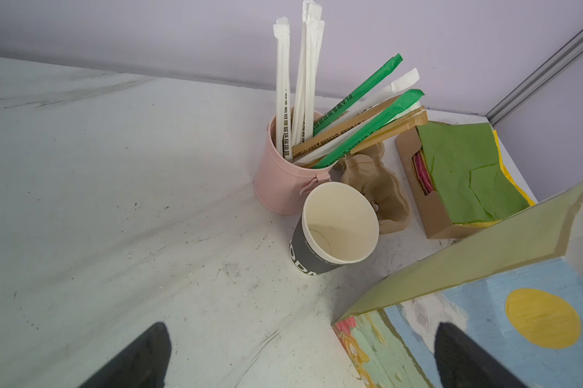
The straight-line distance between the gripper tips and the lidless black cup located at (333,229) is 27.1 centimetres.
